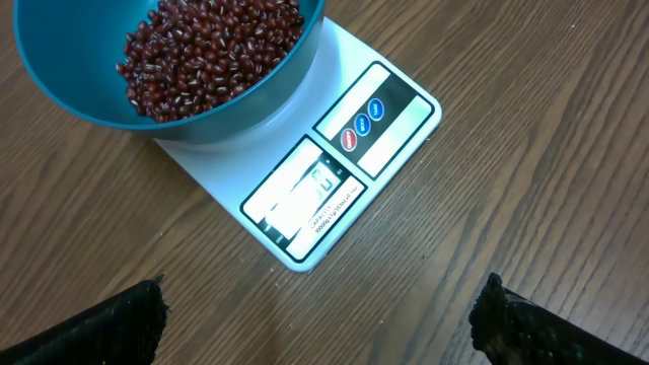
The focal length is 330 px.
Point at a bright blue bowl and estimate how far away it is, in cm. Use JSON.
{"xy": [71, 31], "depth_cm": 19.5}
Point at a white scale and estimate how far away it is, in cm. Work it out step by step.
Location: (296, 175)
Endpoints: (228, 212), (377, 53)
Size in the image = sqrt((377 - 228)^2 + (212 - 53)^2) = 218 px
Actual size: about 15.2 cm
Distance = focal length * actual size / size in the image = 330 * 15.2 / 218 = 23.0 cm
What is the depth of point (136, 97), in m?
0.211
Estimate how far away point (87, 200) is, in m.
0.253
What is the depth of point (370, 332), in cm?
21.2
